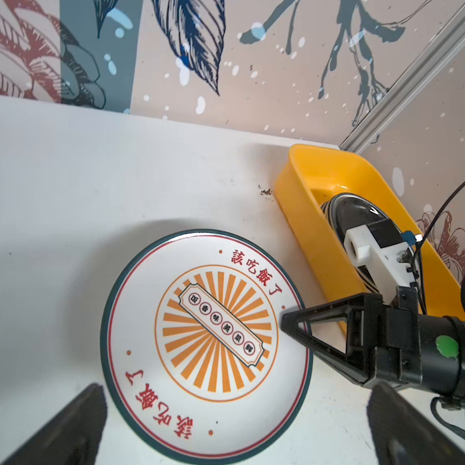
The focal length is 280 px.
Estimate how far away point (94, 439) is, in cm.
8.8
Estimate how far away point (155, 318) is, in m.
0.230
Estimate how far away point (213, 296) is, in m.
0.260
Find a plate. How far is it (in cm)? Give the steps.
Pixel: (209, 375)
Endpoints: (102, 364), (285, 334)
Size in pixels = √((285 - 102)² + (364 - 334)²) = 185 px
Physical size ≈ 15.7 cm
Distance = focal length × physical size / size in pixels = 280 × 15.7 / 185 = 23.8 cm
